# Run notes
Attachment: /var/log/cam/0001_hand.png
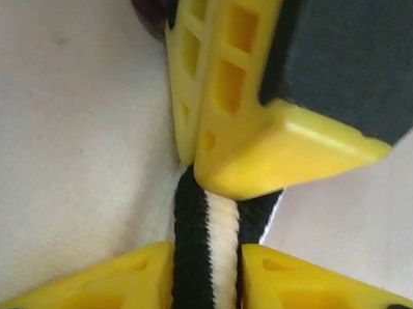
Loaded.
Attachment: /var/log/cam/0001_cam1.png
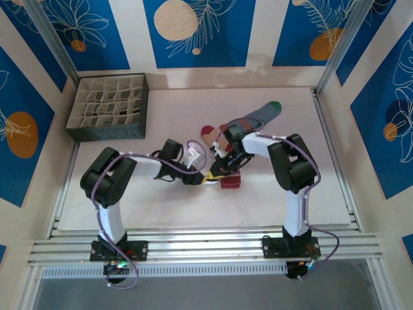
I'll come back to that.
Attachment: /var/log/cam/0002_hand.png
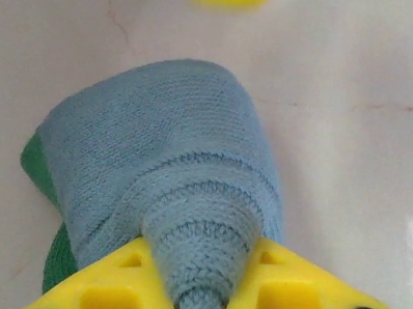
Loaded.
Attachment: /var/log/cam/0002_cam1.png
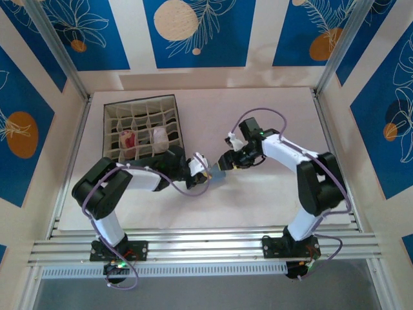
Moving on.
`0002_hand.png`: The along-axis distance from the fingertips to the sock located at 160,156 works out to 1.3 cm.
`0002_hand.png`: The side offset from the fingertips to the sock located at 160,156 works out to 1.0 cm to the left.
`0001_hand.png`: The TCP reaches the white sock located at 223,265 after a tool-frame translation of 0.4 cm to the right, 0.8 cm up and 0.8 cm back.
